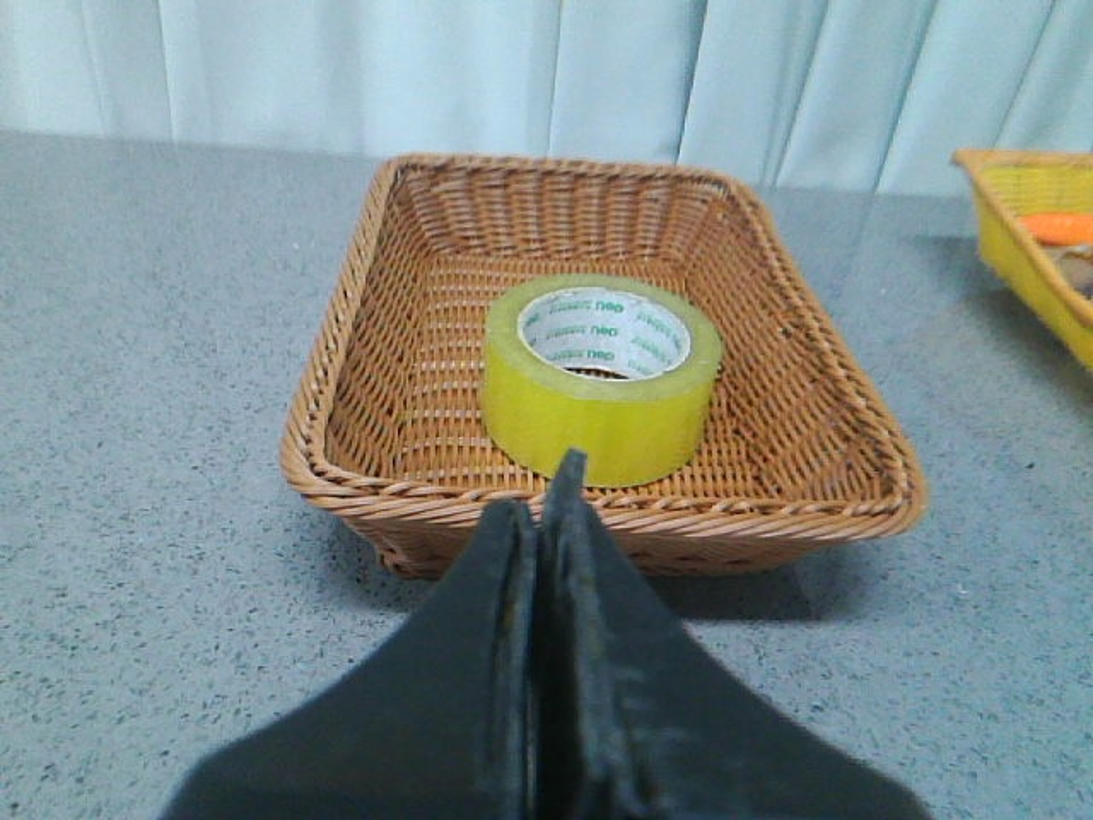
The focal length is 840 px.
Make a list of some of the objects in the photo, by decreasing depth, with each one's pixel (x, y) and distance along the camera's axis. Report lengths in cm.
yellow basket: [1008, 187]; 61.6 cm
yellow tape roll: [620, 371]; 43.9 cm
brown wicker basket: [800, 453]; 38.1 cm

